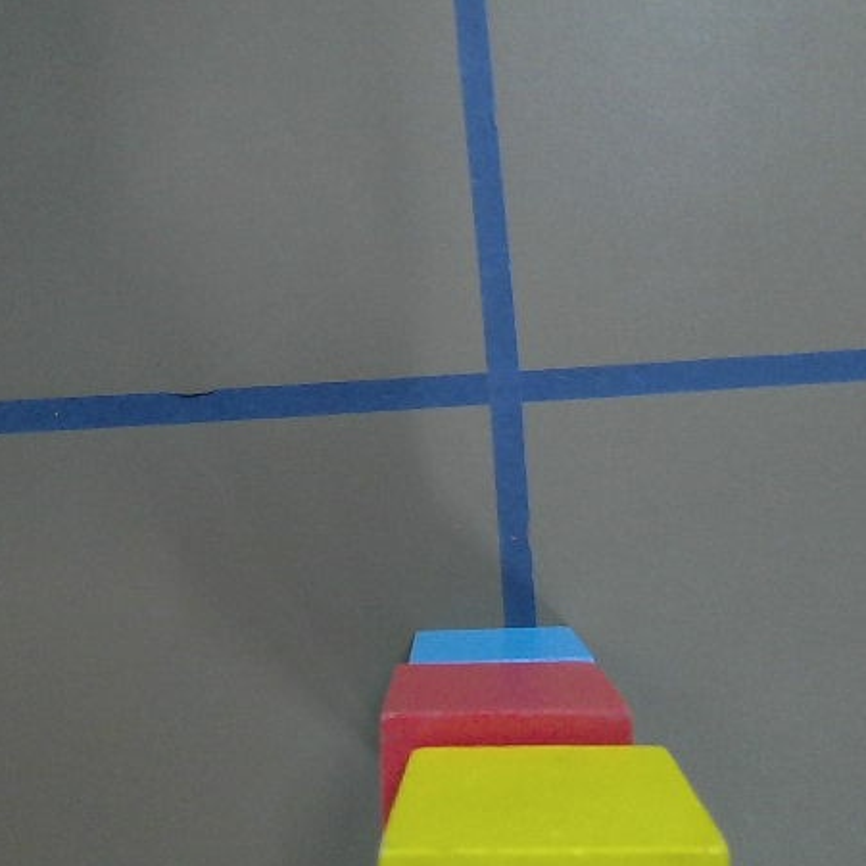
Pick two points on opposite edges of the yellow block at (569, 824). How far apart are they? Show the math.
Physical size ~ 5.2 cm
Edges: (388, 824), (713, 824)
Apparent size = 713 - 388 = 325 px
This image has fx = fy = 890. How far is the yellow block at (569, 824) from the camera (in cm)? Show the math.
Depth = focal length * physical size / apparent size = 890 * 5.2 / 325 = 14.2 cm
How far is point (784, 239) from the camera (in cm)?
28.2
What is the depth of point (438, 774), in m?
0.16
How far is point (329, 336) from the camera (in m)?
0.28
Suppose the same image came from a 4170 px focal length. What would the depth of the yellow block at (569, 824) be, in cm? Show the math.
Depth = focal length * physical size / apparent size = 4170 * 5.2 / 325 = 66.7 cm
